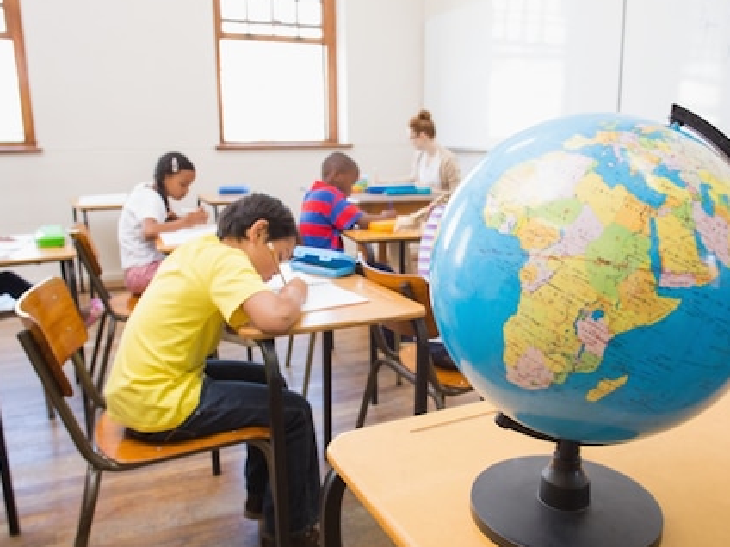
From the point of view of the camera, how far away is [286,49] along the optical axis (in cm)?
574

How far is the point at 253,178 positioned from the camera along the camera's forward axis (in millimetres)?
5573

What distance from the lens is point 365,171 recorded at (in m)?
6.04

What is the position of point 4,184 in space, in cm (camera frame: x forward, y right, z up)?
(478, -266, 65)

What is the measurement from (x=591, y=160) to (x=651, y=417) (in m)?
0.24

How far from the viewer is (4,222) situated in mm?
4817

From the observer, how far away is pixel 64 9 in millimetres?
4750

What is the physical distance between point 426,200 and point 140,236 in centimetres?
188

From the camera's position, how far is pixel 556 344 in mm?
551

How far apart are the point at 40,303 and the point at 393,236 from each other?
1722 mm

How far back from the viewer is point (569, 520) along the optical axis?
0.69 meters

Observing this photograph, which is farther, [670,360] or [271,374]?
[271,374]

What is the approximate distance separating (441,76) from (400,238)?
3.18 meters

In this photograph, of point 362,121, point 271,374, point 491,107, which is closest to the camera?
point 271,374

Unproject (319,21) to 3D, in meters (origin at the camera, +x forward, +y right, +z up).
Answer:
(5.82, -0.41, 2.30)

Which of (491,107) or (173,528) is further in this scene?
(491,107)

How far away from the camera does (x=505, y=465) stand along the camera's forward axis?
0.81 m

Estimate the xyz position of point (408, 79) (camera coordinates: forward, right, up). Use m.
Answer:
(6.01, 0.42, 1.83)

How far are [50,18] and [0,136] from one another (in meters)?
0.96

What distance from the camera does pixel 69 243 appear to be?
3031 millimetres

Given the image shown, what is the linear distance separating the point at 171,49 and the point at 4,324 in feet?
7.99

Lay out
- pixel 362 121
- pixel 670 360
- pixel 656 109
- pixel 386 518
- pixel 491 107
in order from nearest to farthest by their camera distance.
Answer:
1. pixel 670 360
2. pixel 386 518
3. pixel 656 109
4. pixel 491 107
5. pixel 362 121

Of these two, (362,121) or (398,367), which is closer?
(398,367)
